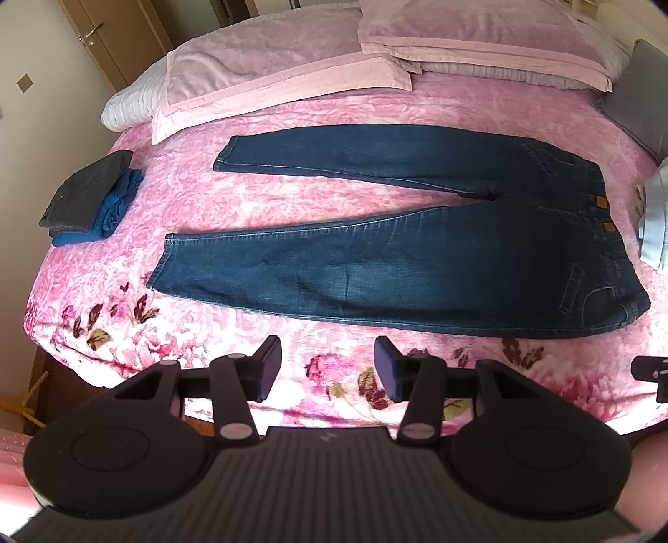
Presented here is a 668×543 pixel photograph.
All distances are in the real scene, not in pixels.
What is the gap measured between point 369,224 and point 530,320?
0.28 meters

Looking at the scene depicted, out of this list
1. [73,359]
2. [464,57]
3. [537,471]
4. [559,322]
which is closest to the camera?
[537,471]

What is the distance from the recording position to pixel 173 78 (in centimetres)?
73.0

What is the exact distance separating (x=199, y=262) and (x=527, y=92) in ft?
2.89

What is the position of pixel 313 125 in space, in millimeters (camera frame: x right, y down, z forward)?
(-36, -320, 657)

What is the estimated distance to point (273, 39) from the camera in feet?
2.21

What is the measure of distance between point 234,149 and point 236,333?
443mm

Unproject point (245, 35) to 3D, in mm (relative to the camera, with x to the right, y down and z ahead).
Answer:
(-246, -682, 708)

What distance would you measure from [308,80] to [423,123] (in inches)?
11.72

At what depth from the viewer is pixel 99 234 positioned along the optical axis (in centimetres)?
56.7

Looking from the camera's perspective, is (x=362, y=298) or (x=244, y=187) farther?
(x=244, y=187)

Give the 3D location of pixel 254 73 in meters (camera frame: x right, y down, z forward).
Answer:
(-0.191, -0.497, 0.676)

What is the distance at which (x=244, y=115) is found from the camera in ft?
2.41

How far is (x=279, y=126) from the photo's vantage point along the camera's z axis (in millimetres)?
681

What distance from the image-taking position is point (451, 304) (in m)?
0.39

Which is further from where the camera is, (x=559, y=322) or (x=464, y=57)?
(x=464, y=57)

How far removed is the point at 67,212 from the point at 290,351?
0.63 meters

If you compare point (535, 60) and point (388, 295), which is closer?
point (388, 295)

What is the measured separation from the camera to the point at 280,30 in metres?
0.68

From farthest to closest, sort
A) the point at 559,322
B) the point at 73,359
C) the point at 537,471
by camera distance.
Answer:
the point at 73,359 > the point at 559,322 > the point at 537,471

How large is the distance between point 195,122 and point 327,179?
475 millimetres

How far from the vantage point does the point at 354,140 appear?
60.9cm

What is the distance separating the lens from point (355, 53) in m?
0.62
